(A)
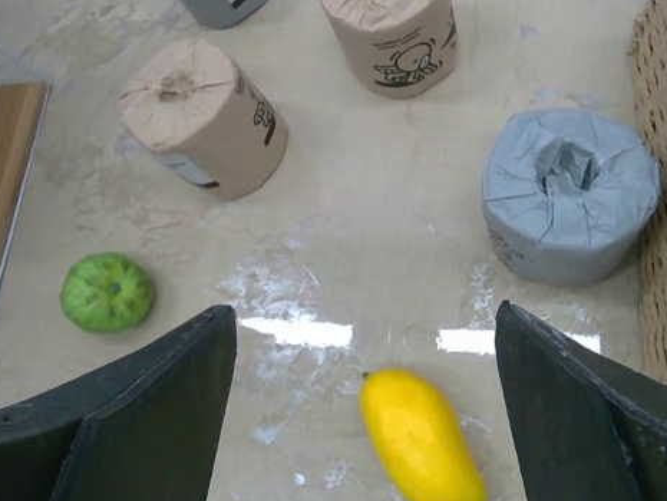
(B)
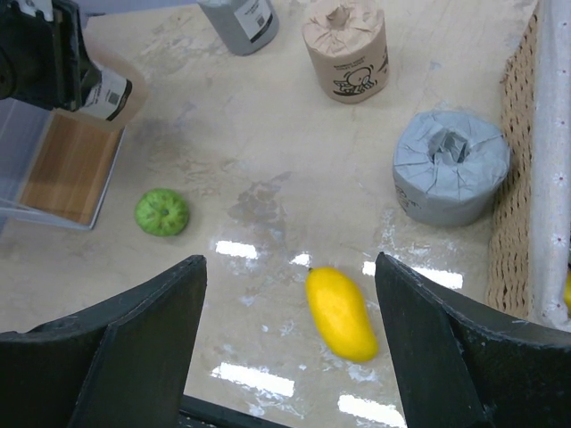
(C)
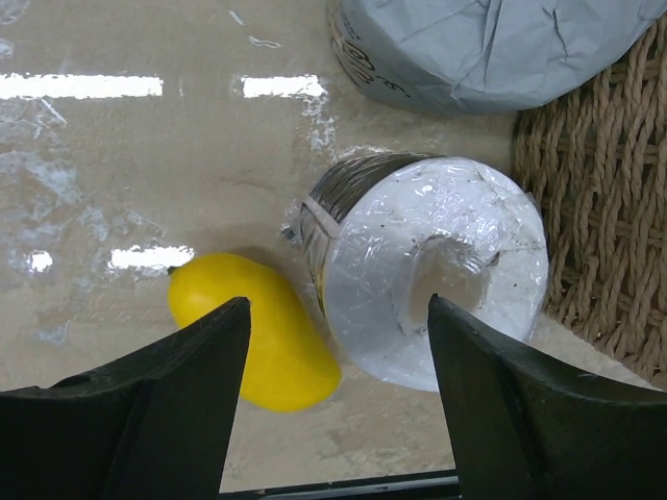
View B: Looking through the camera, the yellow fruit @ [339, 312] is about three hundred ninety-eight millimetres away.
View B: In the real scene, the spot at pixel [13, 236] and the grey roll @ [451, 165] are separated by seven hundred sixty-nine millimetres, point to point.
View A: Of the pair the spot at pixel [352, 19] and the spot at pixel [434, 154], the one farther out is the spot at pixel [434, 154].
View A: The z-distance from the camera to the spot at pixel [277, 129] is five hundred thirty-seven millimetres.
